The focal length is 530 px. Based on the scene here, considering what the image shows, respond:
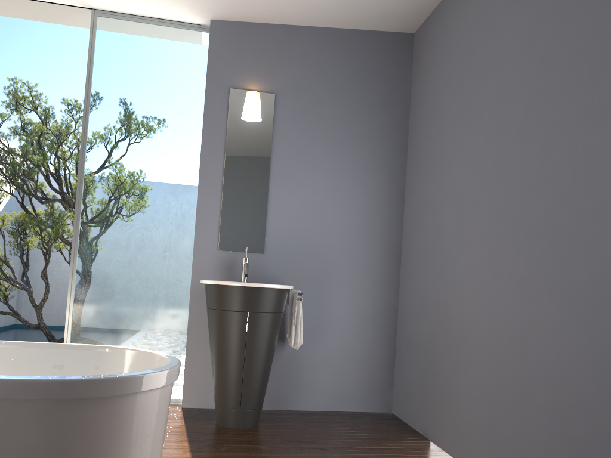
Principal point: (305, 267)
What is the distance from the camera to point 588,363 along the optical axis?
2134 millimetres

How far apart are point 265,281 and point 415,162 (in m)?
1.51

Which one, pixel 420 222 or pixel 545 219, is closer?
pixel 545 219

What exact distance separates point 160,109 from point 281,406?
251 centimetres

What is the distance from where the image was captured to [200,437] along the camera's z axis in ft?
10.7

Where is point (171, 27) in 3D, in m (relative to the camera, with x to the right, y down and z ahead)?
(-1.06, -1.90, 4.17)

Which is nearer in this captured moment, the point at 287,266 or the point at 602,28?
the point at 602,28

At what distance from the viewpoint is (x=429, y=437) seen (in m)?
3.56

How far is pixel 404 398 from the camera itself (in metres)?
4.04

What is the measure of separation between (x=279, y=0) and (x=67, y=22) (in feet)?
5.94

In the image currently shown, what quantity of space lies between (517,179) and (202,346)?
99.2 inches

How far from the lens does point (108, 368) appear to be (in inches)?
94.1

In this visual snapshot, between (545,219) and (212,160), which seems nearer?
(545,219)

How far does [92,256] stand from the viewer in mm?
4016

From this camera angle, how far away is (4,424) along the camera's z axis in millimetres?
1581

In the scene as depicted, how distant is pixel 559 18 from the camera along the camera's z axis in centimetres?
248

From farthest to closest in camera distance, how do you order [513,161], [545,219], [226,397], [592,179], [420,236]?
1. [420,236]
2. [226,397]
3. [513,161]
4. [545,219]
5. [592,179]

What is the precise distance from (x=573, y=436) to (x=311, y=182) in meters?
2.68

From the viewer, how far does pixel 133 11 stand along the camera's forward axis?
406cm

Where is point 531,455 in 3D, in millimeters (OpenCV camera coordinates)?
(1053, 878, 2454)

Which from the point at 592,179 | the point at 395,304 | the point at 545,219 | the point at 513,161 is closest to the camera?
the point at 592,179

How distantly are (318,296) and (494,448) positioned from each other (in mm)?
1838

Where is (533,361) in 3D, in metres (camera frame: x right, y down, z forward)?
(1.08, 0.44, 2.50)
